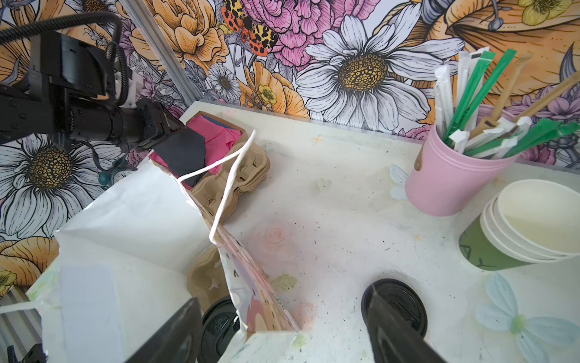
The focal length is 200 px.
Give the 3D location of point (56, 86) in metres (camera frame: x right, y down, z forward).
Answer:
(-0.287, -0.125, 0.256)

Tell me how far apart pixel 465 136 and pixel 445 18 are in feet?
0.722

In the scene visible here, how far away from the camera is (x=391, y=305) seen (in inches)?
12.04

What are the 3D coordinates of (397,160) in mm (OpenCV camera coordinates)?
(260, -67, 465)

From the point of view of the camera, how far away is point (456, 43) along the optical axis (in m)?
0.334

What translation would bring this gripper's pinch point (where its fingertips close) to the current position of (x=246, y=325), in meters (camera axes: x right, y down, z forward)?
(-0.024, 0.031, 0.039)

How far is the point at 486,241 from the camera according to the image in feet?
0.896

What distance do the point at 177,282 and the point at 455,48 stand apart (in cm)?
59.9

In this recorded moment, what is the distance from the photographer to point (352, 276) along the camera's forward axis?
0.371m

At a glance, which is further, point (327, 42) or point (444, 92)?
point (327, 42)

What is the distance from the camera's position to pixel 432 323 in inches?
12.41

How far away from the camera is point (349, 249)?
0.395 meters

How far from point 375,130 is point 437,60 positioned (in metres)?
0.192

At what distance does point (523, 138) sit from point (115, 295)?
46.1 centimetres

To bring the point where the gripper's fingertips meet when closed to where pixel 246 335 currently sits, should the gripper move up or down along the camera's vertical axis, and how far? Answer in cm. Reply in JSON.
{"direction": "down", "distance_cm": 3.6}

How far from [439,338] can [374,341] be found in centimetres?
32.7

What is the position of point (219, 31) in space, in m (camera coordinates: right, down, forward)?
(-0.173, -0.397, 0.537)

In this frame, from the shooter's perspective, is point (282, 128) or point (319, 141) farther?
point (282, 128)

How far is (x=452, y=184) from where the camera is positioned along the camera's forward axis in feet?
1.021

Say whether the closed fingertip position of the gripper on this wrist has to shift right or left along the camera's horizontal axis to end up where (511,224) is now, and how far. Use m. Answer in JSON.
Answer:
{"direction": "right", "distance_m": 0.261}

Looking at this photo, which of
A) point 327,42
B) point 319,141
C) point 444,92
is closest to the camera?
point 444,92

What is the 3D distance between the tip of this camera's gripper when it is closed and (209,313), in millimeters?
210

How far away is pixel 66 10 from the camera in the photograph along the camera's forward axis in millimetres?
481

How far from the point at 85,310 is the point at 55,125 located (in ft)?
0.726

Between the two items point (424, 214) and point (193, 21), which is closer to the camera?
point (424, 214)

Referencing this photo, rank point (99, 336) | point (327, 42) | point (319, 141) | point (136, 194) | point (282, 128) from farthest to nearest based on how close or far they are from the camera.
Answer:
point (282, 128) → point (319, 141) → point (327, 42) → point (136, 194) → point (99, 336)

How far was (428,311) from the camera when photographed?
322mm
